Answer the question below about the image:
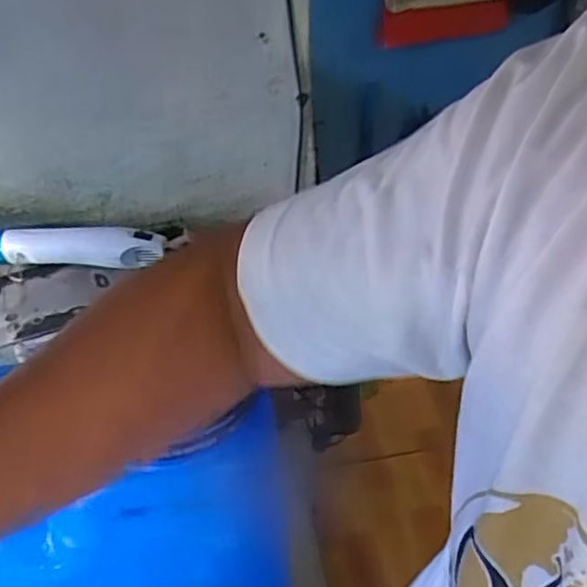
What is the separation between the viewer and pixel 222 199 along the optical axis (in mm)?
850

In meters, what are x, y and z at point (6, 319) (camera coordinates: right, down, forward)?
(-0.321, 0.029, 0.744)

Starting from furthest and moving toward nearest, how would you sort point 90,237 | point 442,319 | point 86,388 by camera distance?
point 90,237 → point 86,388 → point 442,319

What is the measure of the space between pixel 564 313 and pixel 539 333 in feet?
0.036

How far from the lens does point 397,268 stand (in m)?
0.270

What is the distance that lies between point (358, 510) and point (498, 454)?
133.9 cm

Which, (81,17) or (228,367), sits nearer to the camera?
(228,367)

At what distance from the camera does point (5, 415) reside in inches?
11.25

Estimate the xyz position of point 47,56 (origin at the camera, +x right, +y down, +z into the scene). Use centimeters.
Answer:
(-24.1, -23.4, 65.0)

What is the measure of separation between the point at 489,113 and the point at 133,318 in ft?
0.603

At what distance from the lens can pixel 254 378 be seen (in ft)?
1.211

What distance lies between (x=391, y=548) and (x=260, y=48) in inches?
46.08

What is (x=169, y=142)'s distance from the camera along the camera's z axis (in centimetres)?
79.6

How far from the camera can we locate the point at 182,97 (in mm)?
759

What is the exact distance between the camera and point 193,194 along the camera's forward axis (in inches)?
33.00

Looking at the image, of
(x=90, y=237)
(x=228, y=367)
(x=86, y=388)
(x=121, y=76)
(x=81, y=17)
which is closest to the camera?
(x=86, y=388)

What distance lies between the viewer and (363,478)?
1.510 meters

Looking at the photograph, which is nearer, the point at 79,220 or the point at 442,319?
the point at 442,319

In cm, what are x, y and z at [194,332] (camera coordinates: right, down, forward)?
(-4.9, 1.9, 33.5)

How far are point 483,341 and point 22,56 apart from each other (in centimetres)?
57.9

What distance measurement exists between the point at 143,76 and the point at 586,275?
1.996 ft

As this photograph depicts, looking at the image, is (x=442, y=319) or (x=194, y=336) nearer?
(x=442, y=319)

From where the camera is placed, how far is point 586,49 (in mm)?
230
